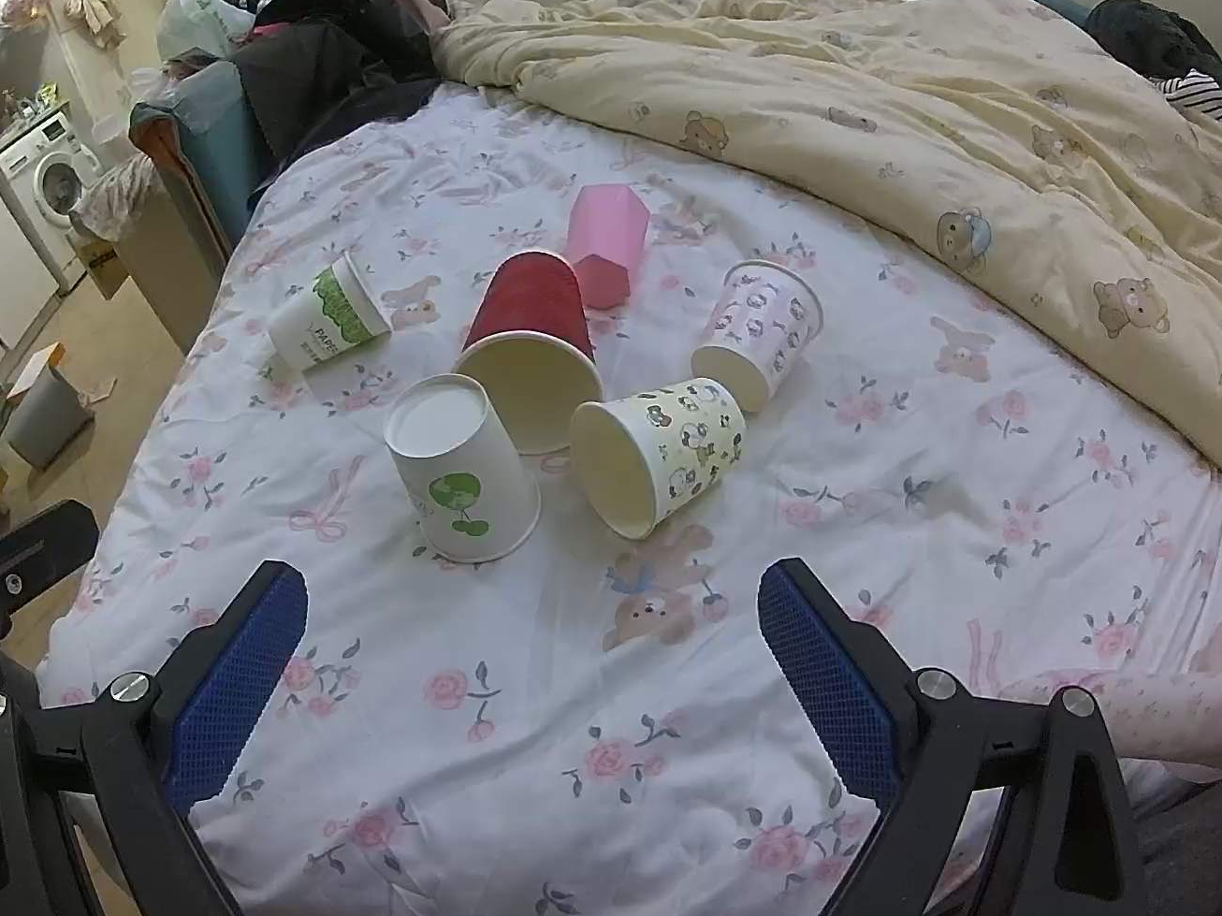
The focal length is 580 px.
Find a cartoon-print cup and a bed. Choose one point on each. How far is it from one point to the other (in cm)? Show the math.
Cartoon-print cup: at (659, 452), depth ≈ 25.3 cm
Bed: at (462, 719), depth ≈ 23.5 cm
Offset in the image plane ≈ 15.1 cm
Depth offset = 25.3 − 23.5 = 1.8 cm
Distance = √(offset in the image plane² + depth offset²) = √(15.1² + 1.8²) = 15.2 cm
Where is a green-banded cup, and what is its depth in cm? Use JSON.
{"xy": [327, 326], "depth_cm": 40.3}
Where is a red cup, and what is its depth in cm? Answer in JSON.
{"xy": [532, 344], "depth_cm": 29.7}
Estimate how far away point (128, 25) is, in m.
2.111
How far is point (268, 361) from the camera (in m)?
0.438
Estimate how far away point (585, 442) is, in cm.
29.5
